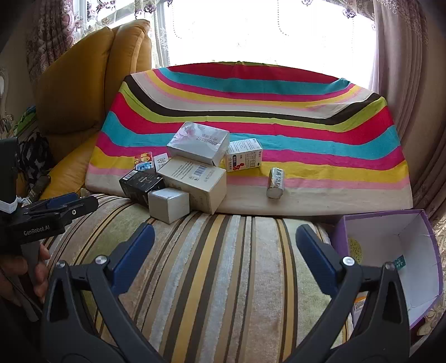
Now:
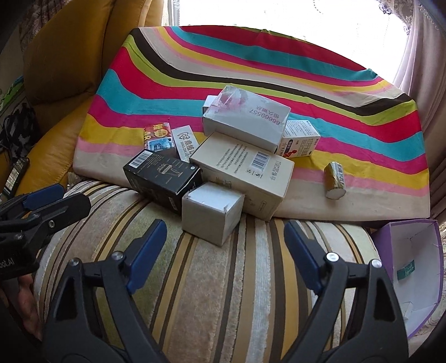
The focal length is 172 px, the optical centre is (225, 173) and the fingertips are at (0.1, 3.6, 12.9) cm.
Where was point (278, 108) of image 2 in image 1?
[218, 133]
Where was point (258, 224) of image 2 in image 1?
[202, 215]
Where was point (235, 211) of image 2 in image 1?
[179, 202]
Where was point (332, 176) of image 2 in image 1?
[270, 179]
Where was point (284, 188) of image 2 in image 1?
[211, 186]
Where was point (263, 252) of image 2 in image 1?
[195, 229]
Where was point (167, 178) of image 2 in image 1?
[142, 184]
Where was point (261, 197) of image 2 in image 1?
[198, 194]
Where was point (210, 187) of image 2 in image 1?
[167, 189]
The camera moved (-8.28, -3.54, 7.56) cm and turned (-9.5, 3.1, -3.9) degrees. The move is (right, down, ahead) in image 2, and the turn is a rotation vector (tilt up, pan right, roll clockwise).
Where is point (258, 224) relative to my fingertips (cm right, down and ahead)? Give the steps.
Match in image 1: (202, 215)
Lens distortion: small
With the camera's turn undone = (202, 215) rotated by (9.5, -3.1, 3.9) degrees = (191, 184)
Disparity in x = 191 − 258 = -67 px
Pixels from centre = 191 − 225 = -34 px
Depth = (focal length × move right − pixels from centre × move ahead) ÷ disparity = (172 × (-8.28) − (-34) × 7.56) ÷ (-67) = (-1424.16 − (-257.04)) ÷ (-67) = -1167.12 ÷ (-67) = 17.4 cm
Right of the camera ≈ 3.5 cm
Down from the camera ≈ 5.3 cm
Offset = (right, down, depth) − fingertips = (3.5, 5.3, 17.4) − (0.1, 3.6, 12.9) = (3.4, 1.7, 4.5) cm
Between the fingers? no
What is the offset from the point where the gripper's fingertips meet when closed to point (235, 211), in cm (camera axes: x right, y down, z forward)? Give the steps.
Match in image 1: (179, 202)
Lens distortion: small
With the camera's turn undone = (179, 202) rotated by (9.5, -3.1, 3.9) degrees = (169, 170)
Disparity in x = 169 − 235 = -66 px
Pixels from centre = 169 − 225 = -56 px
Depth = (focal length × move right − pixels from centre × move ahead) ÷ disparity = (172 × (-8.28) − (-56) × 7.56) ÷ (-66) = (-1424.16 − (-423.36)) ÷ (-66) = -1000.8 ÷ (-66) = 15.2 cm
Right of the camera = (x − centre x) × depth ÷ focal length = (235 − 225) × 15.2 ÷ 172 = 0.9 cm
Down from the camera = (y − centre y) × depth ÷ focal length = (211 − 173) × 15.2 ÷ 172 = 3.4 cm
Offset = (right, down, depth) − fingertips = (0.9, 3.4, 15.2) − (0.1, 3.6, 12.9) = (0.8, -0.2, 2.3) cm
Between the fingers? no
